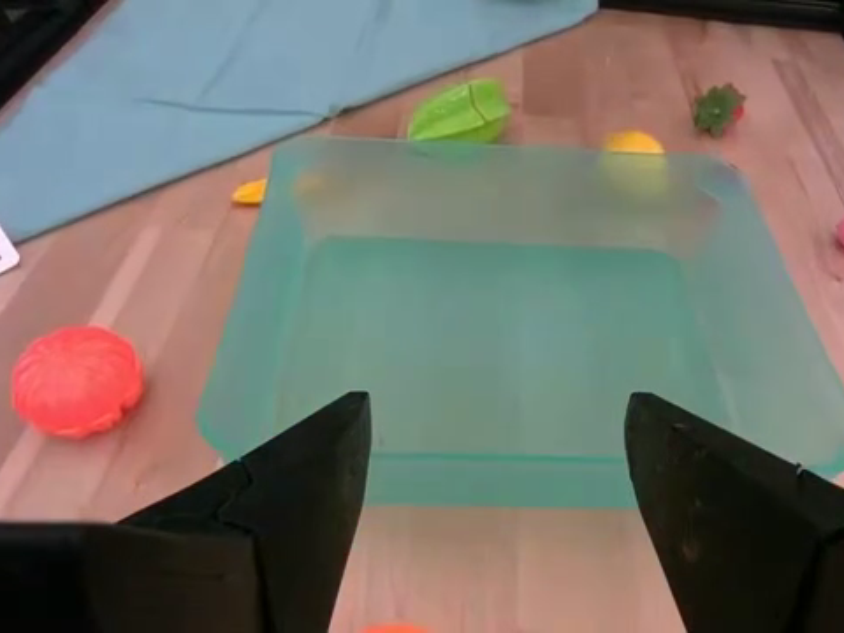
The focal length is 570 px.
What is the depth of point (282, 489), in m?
0.068
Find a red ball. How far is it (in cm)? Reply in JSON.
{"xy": [80, 371], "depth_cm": 24.7}
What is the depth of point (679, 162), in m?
0.318
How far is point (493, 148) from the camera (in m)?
0.313
